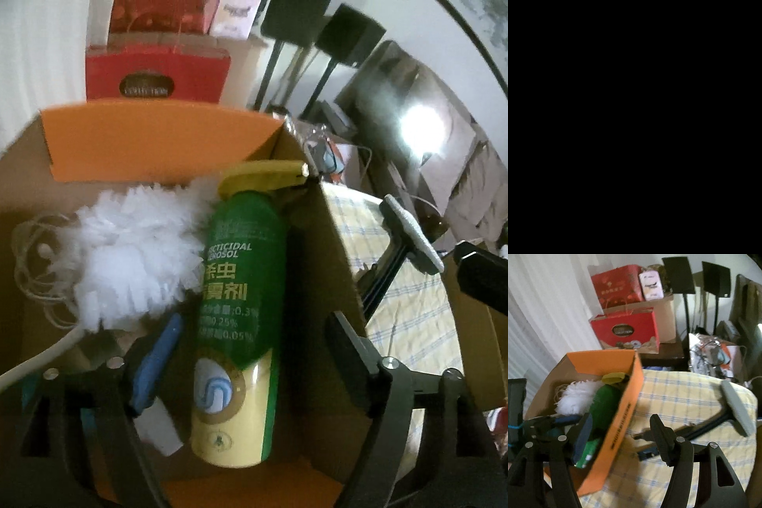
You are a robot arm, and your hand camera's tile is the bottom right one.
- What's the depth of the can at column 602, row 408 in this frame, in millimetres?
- The camera is 205 mm from the can at column 602, row 408.
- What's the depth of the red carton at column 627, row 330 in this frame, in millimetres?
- The camera is 550 mm from the red carton at column 627, row 330.
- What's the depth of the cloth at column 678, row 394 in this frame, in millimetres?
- The camera is 270 mm from the cloth at column 678, row 394.
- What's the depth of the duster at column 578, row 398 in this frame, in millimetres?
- The camera is 238 mm from the duster at column 578, row 398.
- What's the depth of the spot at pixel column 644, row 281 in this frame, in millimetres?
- The camera is 437 mm from the spot at pixel column 644, row 281.
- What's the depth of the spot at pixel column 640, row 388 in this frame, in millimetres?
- The camera is 294 mm from the spot at pixel column 640, row 388.
